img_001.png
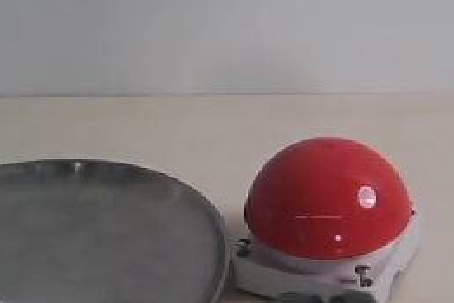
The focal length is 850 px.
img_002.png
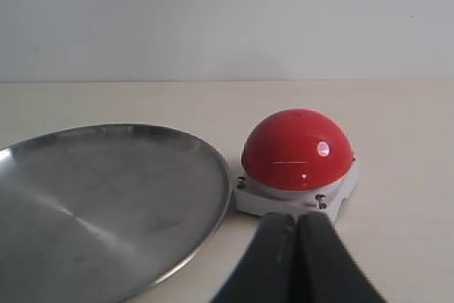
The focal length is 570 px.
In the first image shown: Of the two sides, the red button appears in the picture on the right.
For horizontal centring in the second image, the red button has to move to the left.
